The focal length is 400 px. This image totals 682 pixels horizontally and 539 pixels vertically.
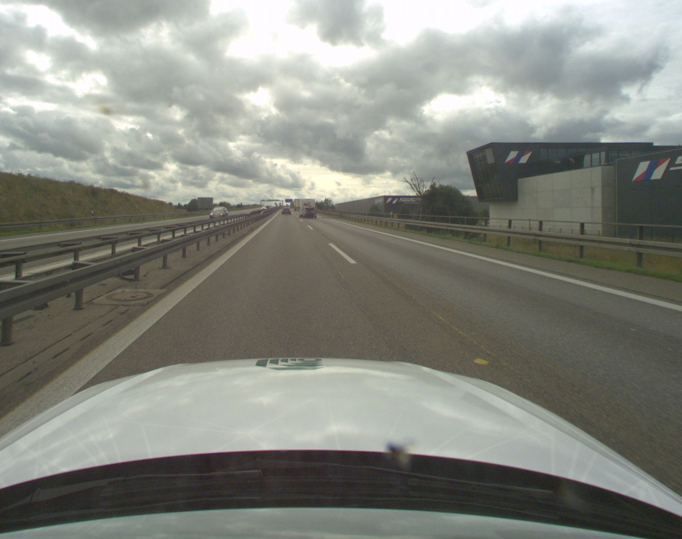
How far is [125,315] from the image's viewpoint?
5666 millimetres

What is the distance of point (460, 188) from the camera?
3237cm

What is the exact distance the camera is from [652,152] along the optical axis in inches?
2940

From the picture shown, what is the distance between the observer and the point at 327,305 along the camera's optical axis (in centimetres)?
637

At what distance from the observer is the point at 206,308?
19.9 ft

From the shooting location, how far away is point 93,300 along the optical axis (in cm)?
639

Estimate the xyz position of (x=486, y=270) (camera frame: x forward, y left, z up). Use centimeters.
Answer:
(1015, -331, 3)

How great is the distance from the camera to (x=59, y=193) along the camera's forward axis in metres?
44.9

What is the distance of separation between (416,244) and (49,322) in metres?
13.6

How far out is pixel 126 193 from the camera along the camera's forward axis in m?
73.0

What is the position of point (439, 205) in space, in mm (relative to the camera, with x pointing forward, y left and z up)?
(33844, -7821, 5258)

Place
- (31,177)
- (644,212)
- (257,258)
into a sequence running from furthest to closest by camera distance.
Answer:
(644,212), (31,177), (257,258)

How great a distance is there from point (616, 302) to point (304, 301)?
15.8ft

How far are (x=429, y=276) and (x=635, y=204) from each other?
8660 centimetres

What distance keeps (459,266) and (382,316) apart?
17.6ft

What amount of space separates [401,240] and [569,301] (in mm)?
11936

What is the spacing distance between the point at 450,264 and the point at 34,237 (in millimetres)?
20732

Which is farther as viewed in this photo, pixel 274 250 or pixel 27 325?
pixel 274 250

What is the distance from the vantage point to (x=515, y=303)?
6.82 m

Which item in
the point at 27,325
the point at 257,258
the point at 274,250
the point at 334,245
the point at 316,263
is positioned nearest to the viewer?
the point at 27,325

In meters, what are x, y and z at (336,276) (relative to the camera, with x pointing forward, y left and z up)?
(8.84, 0.16, -0.14)

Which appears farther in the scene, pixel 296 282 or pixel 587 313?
pixel 296 282

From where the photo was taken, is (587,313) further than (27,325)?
Yes
